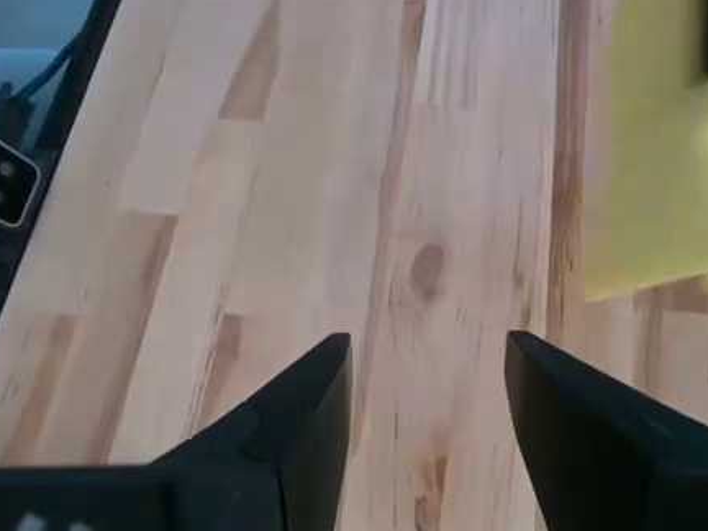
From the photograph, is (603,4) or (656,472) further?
(603,4)

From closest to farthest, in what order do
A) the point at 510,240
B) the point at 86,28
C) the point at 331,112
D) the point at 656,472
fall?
1. the point at 656,472
2. the point at 510,240
3. the point at 331,112
4. the point at 86,28

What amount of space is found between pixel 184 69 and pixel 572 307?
11.54 inches

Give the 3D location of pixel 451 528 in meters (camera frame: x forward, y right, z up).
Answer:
(0.249, 0.046, -0.125)

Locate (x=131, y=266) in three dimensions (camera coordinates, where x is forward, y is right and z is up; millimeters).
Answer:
(322, -131, 0)

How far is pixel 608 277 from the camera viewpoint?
0.902 feet

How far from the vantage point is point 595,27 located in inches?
12.89

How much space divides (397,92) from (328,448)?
0.290 m

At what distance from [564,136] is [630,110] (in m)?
0.042

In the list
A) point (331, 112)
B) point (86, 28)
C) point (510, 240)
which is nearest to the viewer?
point (510, 240)

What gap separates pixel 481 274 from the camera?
11.30 inches

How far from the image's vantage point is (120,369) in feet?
0.990

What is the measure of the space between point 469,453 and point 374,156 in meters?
0.176

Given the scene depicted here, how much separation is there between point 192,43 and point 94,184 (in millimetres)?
119

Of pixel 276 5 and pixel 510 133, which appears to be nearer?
pixel 510 133

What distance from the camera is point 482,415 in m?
0.263

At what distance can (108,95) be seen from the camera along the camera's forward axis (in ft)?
1.209

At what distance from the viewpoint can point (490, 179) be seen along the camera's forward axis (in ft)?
0.999

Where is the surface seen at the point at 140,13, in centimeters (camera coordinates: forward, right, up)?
(39.0, -15.4, 18.2)

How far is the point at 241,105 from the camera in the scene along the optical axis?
35.0 cm

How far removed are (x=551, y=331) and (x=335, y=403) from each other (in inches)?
8.45

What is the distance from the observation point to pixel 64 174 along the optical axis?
352 mm

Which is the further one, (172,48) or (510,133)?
(172,48)
